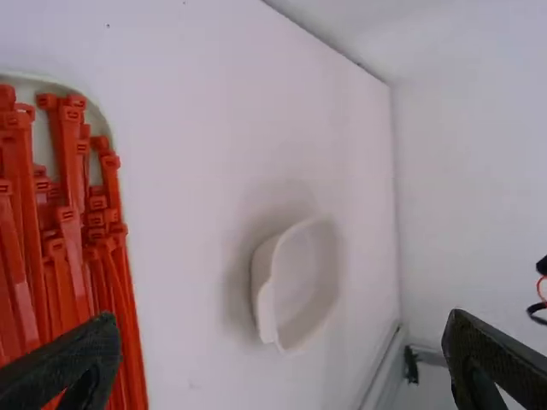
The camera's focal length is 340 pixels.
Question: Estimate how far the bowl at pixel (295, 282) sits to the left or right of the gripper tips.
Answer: 2 cm right

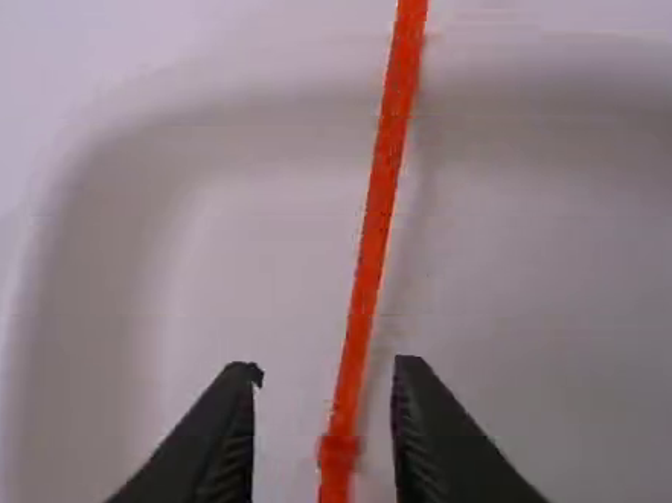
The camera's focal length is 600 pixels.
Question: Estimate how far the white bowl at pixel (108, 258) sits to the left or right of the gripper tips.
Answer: 6 cm left

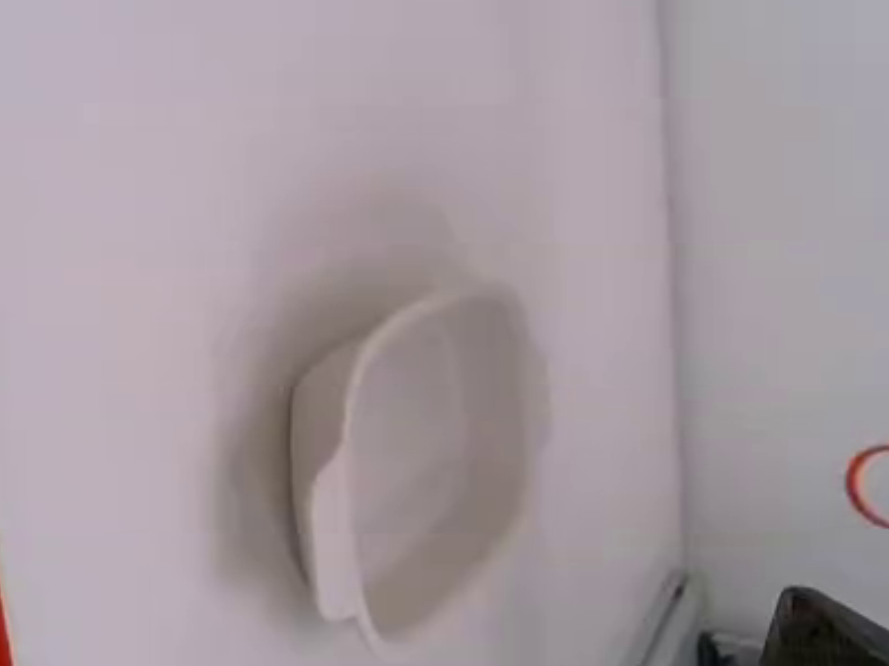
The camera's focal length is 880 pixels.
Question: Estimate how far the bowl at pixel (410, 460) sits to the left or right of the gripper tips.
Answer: 4 cm right

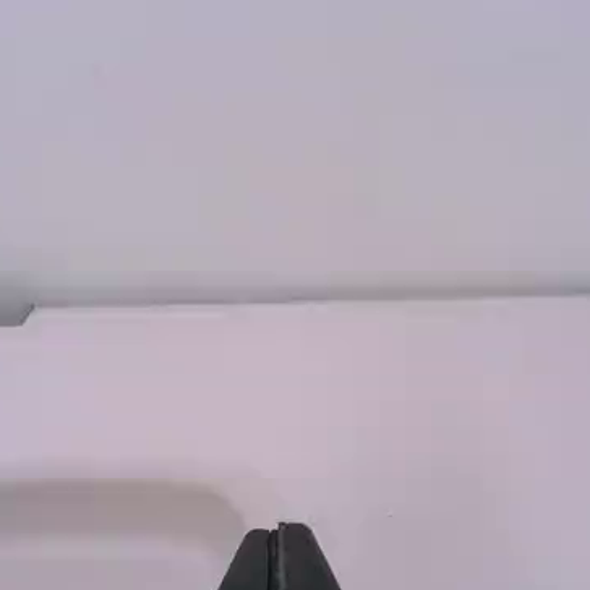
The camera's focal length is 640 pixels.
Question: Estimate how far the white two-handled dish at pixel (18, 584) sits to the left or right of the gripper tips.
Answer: 13 cm left

